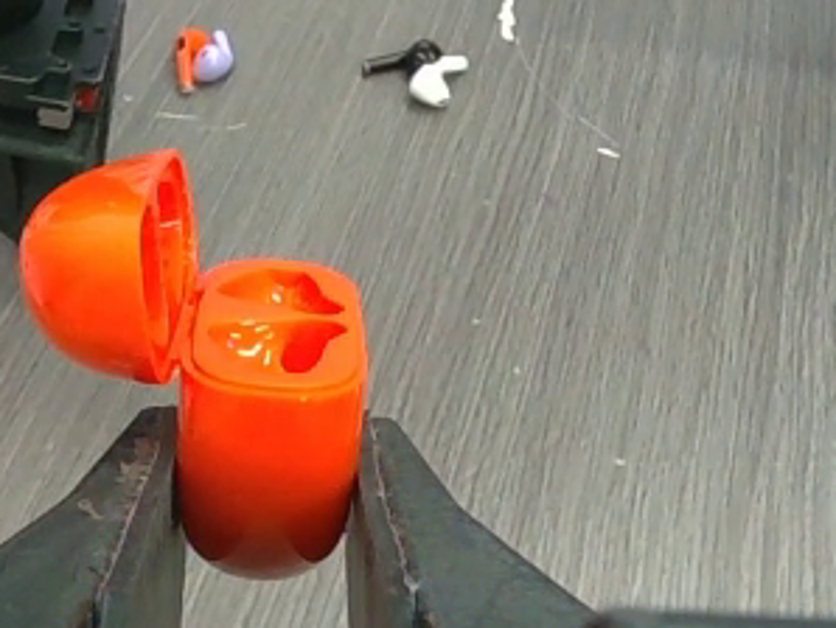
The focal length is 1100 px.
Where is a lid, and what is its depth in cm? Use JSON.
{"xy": [113, 236], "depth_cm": 11.5}
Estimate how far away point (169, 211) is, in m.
0.129
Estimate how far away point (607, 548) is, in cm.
31.2
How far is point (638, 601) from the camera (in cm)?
30.2
